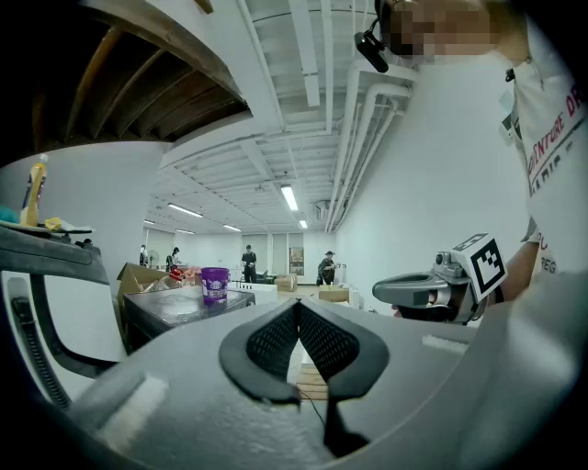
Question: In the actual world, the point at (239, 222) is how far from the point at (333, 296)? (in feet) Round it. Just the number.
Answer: 13

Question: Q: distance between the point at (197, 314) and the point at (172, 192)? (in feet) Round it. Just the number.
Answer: 12

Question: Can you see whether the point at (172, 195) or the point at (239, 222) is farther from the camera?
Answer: point at (239, 222)

